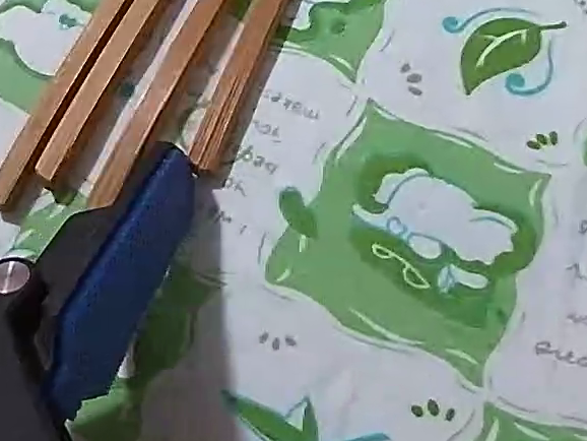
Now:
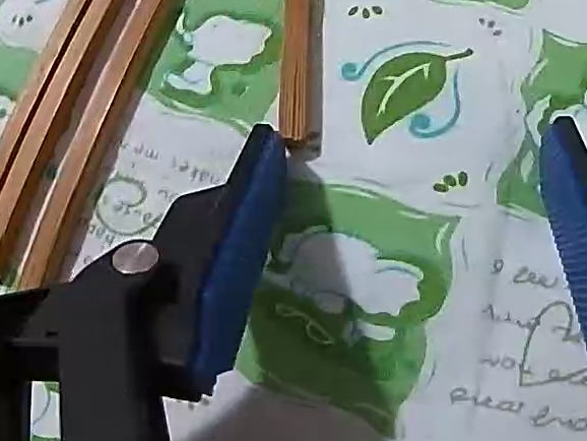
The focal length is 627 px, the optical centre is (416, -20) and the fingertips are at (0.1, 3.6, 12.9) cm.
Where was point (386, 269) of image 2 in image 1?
[482, 219]
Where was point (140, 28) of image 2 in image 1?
out of view
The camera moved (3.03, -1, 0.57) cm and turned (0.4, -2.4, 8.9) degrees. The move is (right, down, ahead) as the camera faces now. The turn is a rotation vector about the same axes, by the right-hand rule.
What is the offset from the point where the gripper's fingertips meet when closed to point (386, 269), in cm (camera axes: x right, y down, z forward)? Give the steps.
Match in image 1: (482, 219)
Lens distortion: noticeable, but triangulation still works here
Without the rotation = (482, 219) rotated by (-0.4, 2.4, -8.9) degrees = (546, 210)
Shift in x = 546 - 386 = 160 px
Pixels from centre = 546 - 416 = 130 px
Depth = (focal length * move right - pixels from centre * move ahead) / shift = (627 * 3.03 - 130 * 0.57) / 160 = (1899.81 - 74.1) / 160 = 1825.71 / 160 = 11.4 cm
Right of the camera ≈ -0.6 cm
Down from the camera ≈ 5.7 cm
Offset = (right, down, depth) - fingertips = (-0.6, 5.7, 11.4) - (0.1, 3.6, 12.9) = (-0.7, 2.1, -1.5) cm
Would the fingertips close on that exact spot? maybe
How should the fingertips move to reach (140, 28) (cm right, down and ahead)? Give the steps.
Match in image 1: out of view, so can't triangulate
Depth by eye ≈ 14.3 cm
Right of the camera ≈ -6.8 cm
Down from the camera ≈ 1.2 cm
Offset = (right, down, depth) - fingertips = (-6.8, 1.2, 14.3) - (0.1, 3.6, 12.9) = (-6.9, -2.4, 1.4) cm
Would the fingertips close on that exact spot? no
